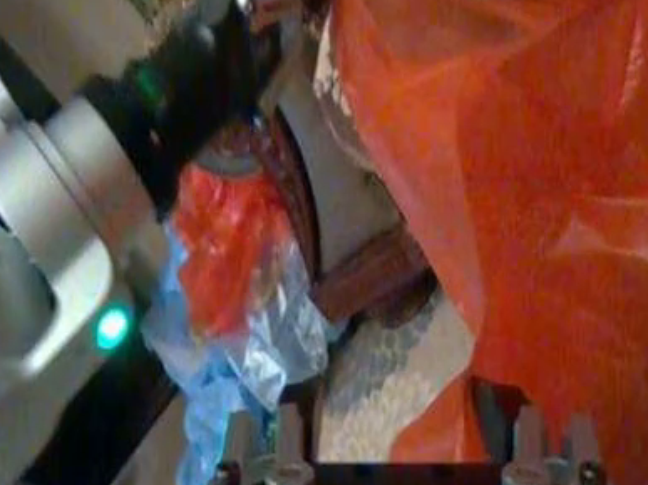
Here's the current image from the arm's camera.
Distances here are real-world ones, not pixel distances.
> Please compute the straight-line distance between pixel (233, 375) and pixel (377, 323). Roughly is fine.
13 inches
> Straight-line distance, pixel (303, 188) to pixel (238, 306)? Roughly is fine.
13 inches
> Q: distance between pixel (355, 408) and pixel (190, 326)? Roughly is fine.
19 inches
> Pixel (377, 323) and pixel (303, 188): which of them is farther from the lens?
Pixel (377, 323)
